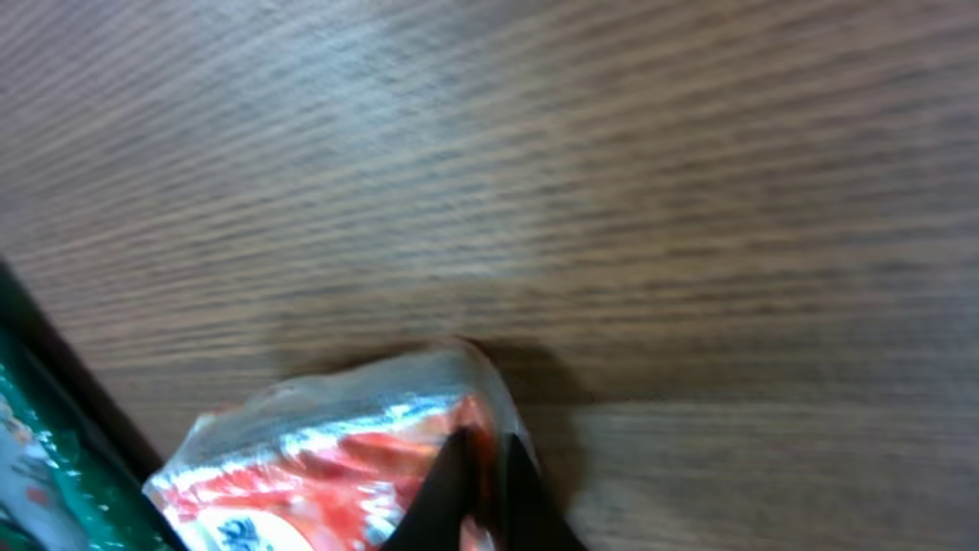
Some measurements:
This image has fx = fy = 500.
(1) Please state the horizontal and vertical adjustment that aligns the gripper's axis with the package near 294,475.
[1] right 4 cm, down 1 cm
[2] left 4 cm, down 1 cm
Solution: 2
